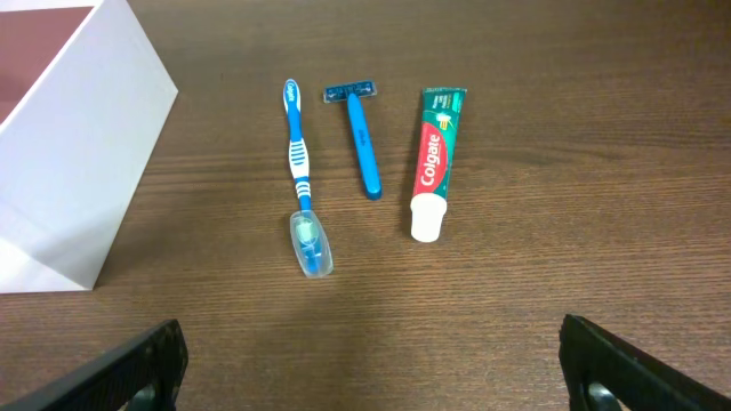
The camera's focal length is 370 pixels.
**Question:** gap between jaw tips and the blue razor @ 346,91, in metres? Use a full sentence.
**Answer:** Distance from the claw tips to the blue razor @ 346,91 is estimated at 0.243m.

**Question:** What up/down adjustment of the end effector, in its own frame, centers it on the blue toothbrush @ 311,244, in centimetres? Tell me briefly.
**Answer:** It's 3.5cm down in the gripper's frame.

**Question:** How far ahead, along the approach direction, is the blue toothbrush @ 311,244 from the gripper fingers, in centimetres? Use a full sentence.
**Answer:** Depth-wise, along the approach, the blue toothbrush @ 311,244 lies in front of the fingers by 10.6cm.

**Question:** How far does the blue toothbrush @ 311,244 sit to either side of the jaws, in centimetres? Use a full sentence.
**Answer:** Laterally, the blue toothbrush @ 311,244 lies away from the gripper tips by 2.9cm left.

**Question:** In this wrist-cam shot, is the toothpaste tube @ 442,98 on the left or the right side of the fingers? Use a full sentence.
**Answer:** Compared with the jaws, the toothpaste tube @ 442,98 is off to the right.

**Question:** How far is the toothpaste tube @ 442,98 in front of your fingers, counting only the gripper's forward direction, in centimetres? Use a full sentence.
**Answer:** The remaining forward travel before the fingers are even with the toothpaste tube @ 442,98 is 22.0cm.

